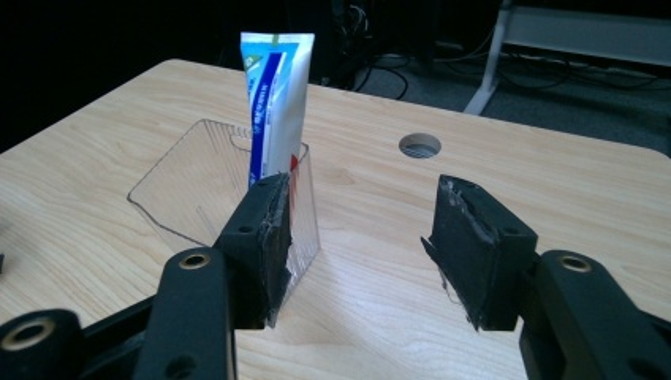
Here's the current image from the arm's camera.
* **point (437, 271) depth value (mm):** 295
* **line length point (478, 241) to the holder at (204, 182) (mm):** 272
* **point (478, 241) camera range (mm):** 79
* **spatial distance point (572, 37) to point (437, 271) (mm):** 1452
* **distant one of the holder at (204, 182), point (475, 83):** point (475, 83)
